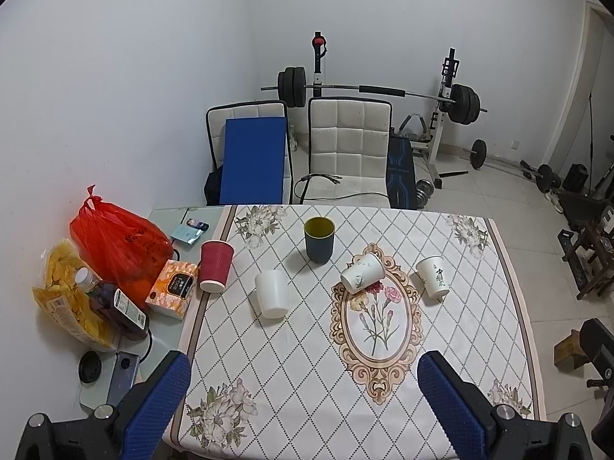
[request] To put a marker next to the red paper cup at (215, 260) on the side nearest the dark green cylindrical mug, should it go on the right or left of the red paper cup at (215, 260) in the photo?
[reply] right
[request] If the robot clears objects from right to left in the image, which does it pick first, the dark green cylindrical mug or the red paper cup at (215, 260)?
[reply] the dark green cylindrical mug
